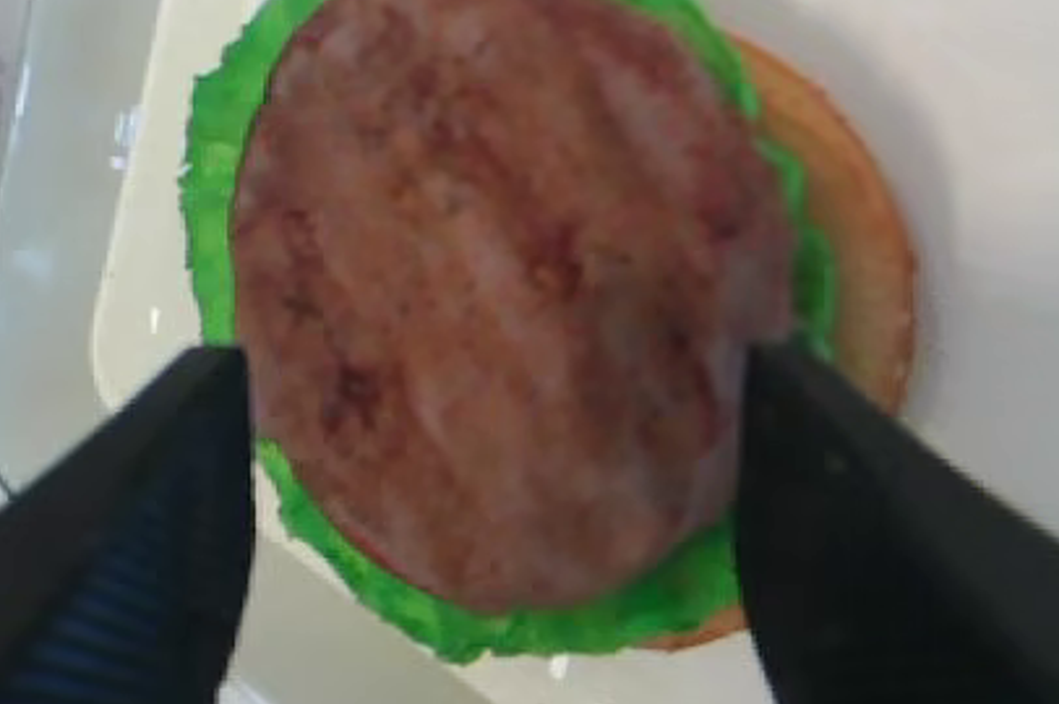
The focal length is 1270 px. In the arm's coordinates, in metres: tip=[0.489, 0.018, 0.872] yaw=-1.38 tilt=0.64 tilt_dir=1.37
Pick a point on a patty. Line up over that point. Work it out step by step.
Patty: at (509, 228)
Where the gripper would land: (666, 343)
Offset right in the image: about -0.020 m
Offset up in the image: about 0.013 m
Image right, in the arm's axes = (cos(yaw), sin(yaw)) = (cos(-1.38), sin(-1.38)) = (0.190, -0.982)
Image up, in the arm's axes = (-sin(yaw), cos(yaw)) = (0.982, 0.190)
Move = offset right * image right + offset up * image up = -0.020 * (0.190, -0.982) + 0.013 * (0.982, 0.190) = (0.009, 0.022) m
New position = tip + move = (0.489, 0.018) + (0.009, 0.022) = (0.498, 0.040) m
Distance to move = sqrt(0.009^2 + 0.022^2) = 0.024 m
Already lined up (within 0.02 m)? 0.024 >= 0.02, so no
